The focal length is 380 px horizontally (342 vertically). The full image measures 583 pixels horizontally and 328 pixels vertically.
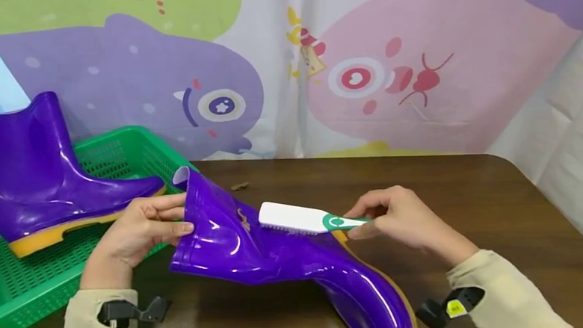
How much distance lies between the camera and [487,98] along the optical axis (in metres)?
0.703

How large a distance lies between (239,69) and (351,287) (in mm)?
388

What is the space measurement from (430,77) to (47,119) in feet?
2.099

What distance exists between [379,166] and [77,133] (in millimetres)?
618

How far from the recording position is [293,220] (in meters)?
0.493

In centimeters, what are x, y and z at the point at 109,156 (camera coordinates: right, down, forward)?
(-33.1, -1.5, 65.5)

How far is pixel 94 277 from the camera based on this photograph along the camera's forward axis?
1.307 feet

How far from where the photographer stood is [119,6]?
1.636ft

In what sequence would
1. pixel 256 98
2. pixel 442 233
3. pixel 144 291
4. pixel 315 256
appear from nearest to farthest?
1. pixel 442 233
2. pixel 315 256
3. pixel 144 291
4. pixel 256 98

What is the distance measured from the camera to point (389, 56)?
592mm

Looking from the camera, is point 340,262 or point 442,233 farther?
point 340,262

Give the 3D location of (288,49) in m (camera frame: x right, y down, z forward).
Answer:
(-0.005, -0.199, 0.581)

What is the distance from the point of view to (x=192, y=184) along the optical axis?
452 mm

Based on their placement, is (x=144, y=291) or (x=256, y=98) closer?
(x=144, y=291)

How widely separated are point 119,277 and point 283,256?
0.189 meters

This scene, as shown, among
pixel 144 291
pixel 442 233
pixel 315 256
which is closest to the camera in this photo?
pixel 442 233

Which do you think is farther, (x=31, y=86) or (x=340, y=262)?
(x=31, y=86)

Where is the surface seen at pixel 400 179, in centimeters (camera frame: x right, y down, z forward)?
(22.2, 3.4, 81.0)

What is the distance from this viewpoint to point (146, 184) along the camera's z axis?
60.7 centimetres

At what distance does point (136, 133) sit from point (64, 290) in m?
0.294

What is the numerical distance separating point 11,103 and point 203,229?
1.465 feet

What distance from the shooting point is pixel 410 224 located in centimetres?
42.6

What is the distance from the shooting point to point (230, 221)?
0.448 metres
